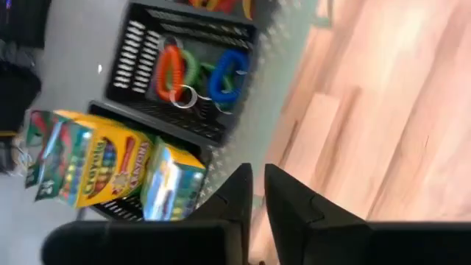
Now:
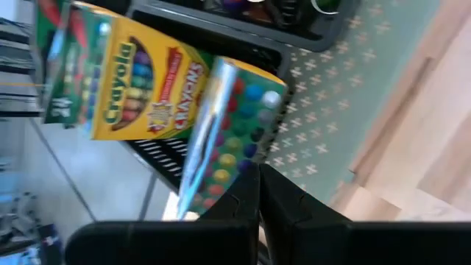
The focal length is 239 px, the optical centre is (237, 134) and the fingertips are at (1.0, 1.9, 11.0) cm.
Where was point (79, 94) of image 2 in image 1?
[62, 176]
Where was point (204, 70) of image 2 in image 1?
[150, 145]
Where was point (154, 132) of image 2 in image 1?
[116, 194]
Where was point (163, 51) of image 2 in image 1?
[122, 140]
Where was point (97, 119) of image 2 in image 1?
[79, 194]
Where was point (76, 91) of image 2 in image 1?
[59, 174]
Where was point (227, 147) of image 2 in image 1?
[176, 204]
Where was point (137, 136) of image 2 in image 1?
[104, 199]
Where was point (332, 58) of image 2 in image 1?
[228, 148]
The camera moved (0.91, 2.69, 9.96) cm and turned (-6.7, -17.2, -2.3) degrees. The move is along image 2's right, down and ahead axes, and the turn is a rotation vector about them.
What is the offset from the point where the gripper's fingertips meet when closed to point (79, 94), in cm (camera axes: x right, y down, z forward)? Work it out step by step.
Match in image 1: (62, 176)
Lens distortion: small
With the camera's turn undone = (62, 176) rotated by (6.7, 17.2, 2.3) degrees = (155, 139)
Shift in x = 155 - 79 = 76 px
Pixels from centre = 155 - 237 = -82 px
Depth = (focal length * move right - pixels from centre * move ahead) / shift = (239 * 0.91 - (-82) * 9.96) / 76 = (217.49 - (-816.72)) / 76 = 1034.21 / 76 = 13.6 cm
Right of the camera = (x - centre x) * depth / focal length = (79 - 237) * 13.6 / 239 = -9.0 cm
Down from the camera = (y - centre y) * depth / focal length = (94 - 134) * 13.6 / 239 = -2.3 cm
From the fingertips = (right, down, depth) - fingertips = (-9.0, -2.3, 13.6) - (1.0, 1.9, 11.0) = (-10.0, -4.2, 2.6) cm
Between the fingers? no
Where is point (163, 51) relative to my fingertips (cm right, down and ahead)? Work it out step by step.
Match in image 1: (122, 140)
Lens distortion: small
With the camera's turn undone = (122, 140) rotated by (6.7, 17.2, 2.3) degrees = (201, 110)
Shift in y = 110 - 51 = 59 px
Pixels from centre = 110 - 134 = -24 px
Depth = (focal length * move down - pixels from centre * move ahead) / shift = (239 * 2.69 - (-24) * 9.96) / 59 = (642.91 - (-239.04)) / 59 = 881.95 / 59 = 14.9 cm
Right of the camera = (x - centre x) * depth / focal length = (163 - 237) * 14.9 / 239 = -4.6 cm
Down from the camera = (y - centre y) * depth / focal length = (51 - 134) * 14.9 / 239 = -5.2 cm
From the fingertips = (right, down, depth) - fingertips = (-4.6, -5.2, 14.9) - (1.0, 1.9, 11.0) = (-5.6, -7.1, 3.9) cm
Between the fingers? no
